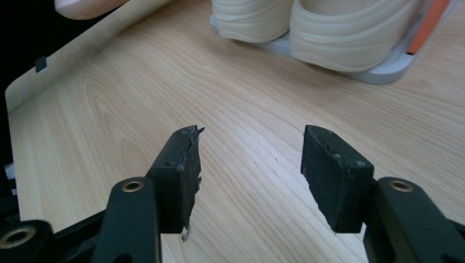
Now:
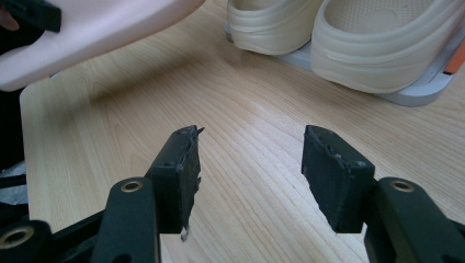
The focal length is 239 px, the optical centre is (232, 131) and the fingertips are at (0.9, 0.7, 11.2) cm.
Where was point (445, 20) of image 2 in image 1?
[405, 3]
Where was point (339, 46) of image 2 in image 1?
[313, 27]
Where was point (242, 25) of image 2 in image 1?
[226, 14]
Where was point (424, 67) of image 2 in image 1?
[390, 47]
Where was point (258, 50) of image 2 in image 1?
[241, 38]
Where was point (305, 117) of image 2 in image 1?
[286, 98]
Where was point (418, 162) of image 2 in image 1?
[386, 132]
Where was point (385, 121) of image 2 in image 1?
[357, 98]
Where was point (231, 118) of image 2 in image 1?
[218, 102]
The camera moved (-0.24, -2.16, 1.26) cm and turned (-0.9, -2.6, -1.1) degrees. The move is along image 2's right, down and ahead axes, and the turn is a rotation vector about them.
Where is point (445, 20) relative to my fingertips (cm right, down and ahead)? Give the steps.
Match in image 1: (405, 3)
Lens distortion: small
Corrected for the turn = (405, 3) rotated by (0.9, 2.6, 1.1) degrees = (426, -3)
Disparity in y = -3 - 20 = -23 px
Pixels from centre = -3 - 131 = -134 px
Depth = (focal length * move down - pixels from centre * move ahead) / disparity = (239 * (-2.16) - (-134) * 1.26) / (-23) = (-516.24 - (-168.84)) / (-23) = -347.4 / (-23) = 15.1 cm
Right of the camera ≈ 13.6 cm
Down from the camera ≈ -7.1 cm
From the fingertips = (right, down, depth) - fingertips = (13.6, -7.1, 15.1) - (0.9, 0.7, 11.2) = (12.7, -7.8, 3.9) cm
If I closed now, would that point be between the fingertips? no
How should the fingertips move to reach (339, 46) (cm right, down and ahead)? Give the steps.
Match in image 1: (313, 27)
Lens distortion: small
Corrected for the turn = (313, 27) rotated by (0.9, 2.6, 1.1) degrees = (328, 22)
Disparity in y = 22 - 46 = -24 px
Pixels from centre = 22 - 131 = -109 px
Depth = (focal length * move down - pixels from centre * move ahead) / disparity = (239 * (-2.16) - (-109) * 1.26) / (-24) = (-516.24 - (-137.34)) / (-24) = -378.9 / (-24) = 15.8 cm
Right of the camera = (x - centre x) * depth / focal length = (339 - 232) * 15.8 / 239 = 7.1 cm
Down from the camera = (y - centre y) * depth / focal length = (46 - 131) * 15.8 / 239 = -5.6 cm
From the fingertips = (right, down, depth) - fingertips = (7.1, -5.6, 15.8) - (0.9, 0.7, 11.2) = (6.2, -6.3, 4.6) cm
If I closed now, would that point be between the fingertips? no
